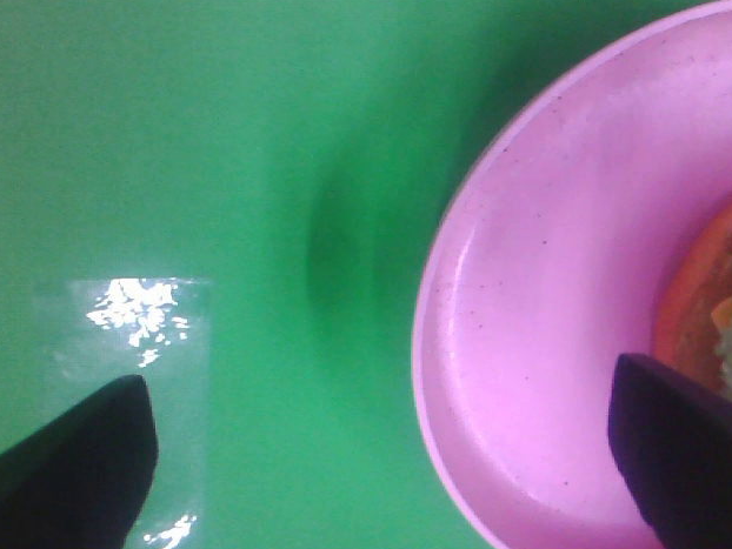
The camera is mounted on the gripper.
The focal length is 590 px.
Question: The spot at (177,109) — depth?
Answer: 6.8 in

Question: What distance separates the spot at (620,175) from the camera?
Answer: 7.4 in

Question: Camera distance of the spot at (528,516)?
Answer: 8.2 in

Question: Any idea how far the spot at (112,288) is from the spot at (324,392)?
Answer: 3.0 in

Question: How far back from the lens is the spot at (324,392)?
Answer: 8.1 in

